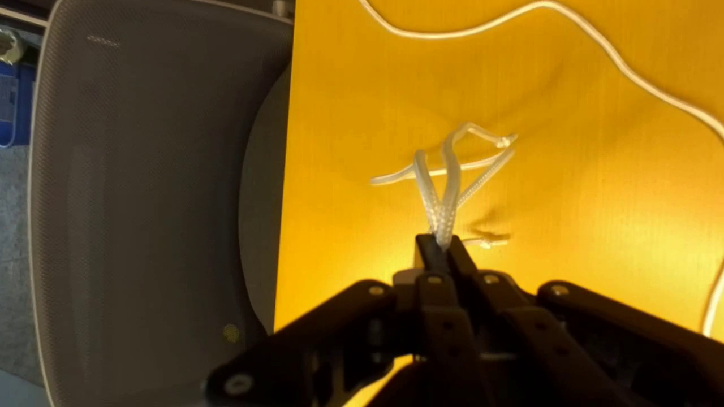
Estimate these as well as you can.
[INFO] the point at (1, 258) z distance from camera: 83.1 in
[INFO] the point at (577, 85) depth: 15.4 in
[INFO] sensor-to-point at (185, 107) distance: 19.3 in
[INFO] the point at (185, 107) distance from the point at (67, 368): 12.0 in
